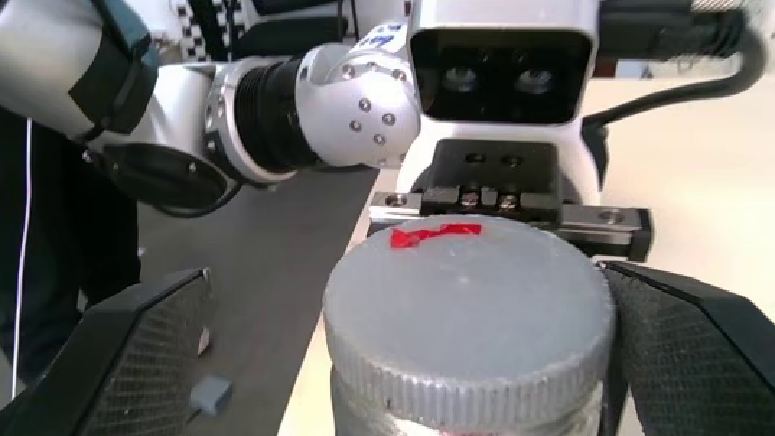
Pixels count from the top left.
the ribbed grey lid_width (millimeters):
44
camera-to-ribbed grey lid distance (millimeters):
83
